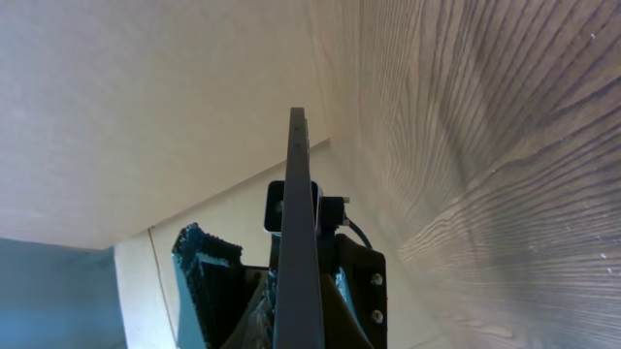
how far away is the point at (213, 52) from the point at (259, 129)
Use cm. Roughly is fine. Answer: 27 cm.
Give me the depth of the point at (175, 157). Use cm. Roughly is fine. Answer: 70 cm.
The point at (410, 108) to the point at (444, 247), how far, in cm? Roughly is fine. Answer: 23 cm.
How far does the camera sit from the point at (444, 247), in cm? Roughly is fine. Answer: 46 cm.
Looking at this photo, would you say the point at (213, 52) is nearer to the camera than the point at (259, 129)? (Y/N) Answer: Y.
Which is farther out, the point at (410, 108) or the point at (79, 90)? Answer: The point at (79, 90).
Could you estimate how far the point at (200, 14) is from the camera, in cm? Roughly is fine. Answer: 44 cm.
